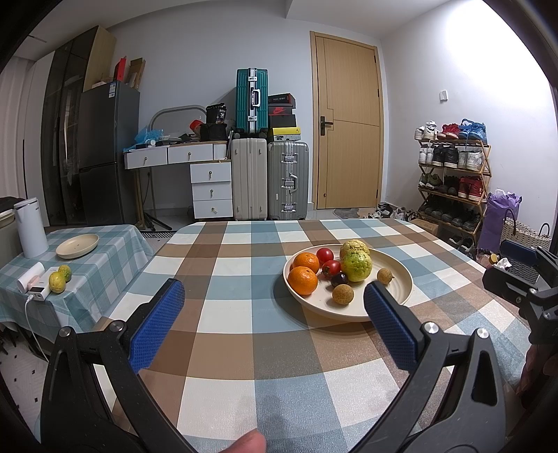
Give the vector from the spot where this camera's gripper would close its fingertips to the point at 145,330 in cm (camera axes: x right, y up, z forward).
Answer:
(-4.7, -0.7, -7.0)

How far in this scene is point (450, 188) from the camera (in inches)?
49.21

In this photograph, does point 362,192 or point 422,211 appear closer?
point 422,211

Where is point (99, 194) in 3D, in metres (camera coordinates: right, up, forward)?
(-1.648, 0.228, 1.537)

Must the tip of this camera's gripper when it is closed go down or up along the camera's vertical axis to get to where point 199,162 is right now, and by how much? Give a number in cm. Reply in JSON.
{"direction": "up", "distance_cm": 50.5}

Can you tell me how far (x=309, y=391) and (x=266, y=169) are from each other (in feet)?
5.662

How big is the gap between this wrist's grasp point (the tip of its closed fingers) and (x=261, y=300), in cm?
17.0

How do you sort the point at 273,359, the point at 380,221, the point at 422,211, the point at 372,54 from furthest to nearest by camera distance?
the point at 372,54 → the point at 422,211 → the point at 380,221 → the point at 273,359

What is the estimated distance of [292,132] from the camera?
1.832 meters

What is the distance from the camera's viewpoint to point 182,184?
2.128 meters

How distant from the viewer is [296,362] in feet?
0.588

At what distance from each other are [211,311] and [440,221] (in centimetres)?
180.0

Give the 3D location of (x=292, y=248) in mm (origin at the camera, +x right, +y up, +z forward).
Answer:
(39, -63, 443)

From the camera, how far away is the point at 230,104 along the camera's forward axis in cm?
199.3

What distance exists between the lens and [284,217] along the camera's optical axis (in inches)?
74.68

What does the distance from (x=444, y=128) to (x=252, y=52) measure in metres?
2.062

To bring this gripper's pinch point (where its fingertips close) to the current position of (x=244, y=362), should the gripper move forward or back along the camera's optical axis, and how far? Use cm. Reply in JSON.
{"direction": "forward", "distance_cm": 4.8}

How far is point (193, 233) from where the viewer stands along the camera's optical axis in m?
0.513

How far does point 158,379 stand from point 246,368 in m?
0.090

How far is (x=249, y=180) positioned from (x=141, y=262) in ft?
3.792

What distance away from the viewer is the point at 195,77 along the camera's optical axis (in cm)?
183.2

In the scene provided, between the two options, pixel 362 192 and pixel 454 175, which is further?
pixel 362 192

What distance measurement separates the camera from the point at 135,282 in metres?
0.293

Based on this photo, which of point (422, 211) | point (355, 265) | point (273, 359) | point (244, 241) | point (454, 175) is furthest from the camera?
point (422, 211)

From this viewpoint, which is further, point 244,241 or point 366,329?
point 244,241

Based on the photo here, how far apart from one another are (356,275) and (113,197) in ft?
6.745

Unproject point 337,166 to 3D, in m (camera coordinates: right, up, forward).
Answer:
(0.744, 0.608, 2.394)
